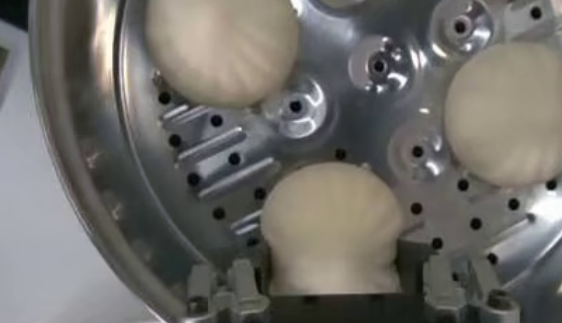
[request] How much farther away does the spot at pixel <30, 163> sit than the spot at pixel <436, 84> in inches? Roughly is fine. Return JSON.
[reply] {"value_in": 7}
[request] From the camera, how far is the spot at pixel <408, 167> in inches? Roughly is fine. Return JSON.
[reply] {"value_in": 10}
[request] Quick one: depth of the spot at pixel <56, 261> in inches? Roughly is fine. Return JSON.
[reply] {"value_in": 16}
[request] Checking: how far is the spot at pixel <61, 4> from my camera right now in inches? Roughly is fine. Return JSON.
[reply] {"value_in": 8}
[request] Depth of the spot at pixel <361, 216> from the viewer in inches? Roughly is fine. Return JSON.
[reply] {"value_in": 9}
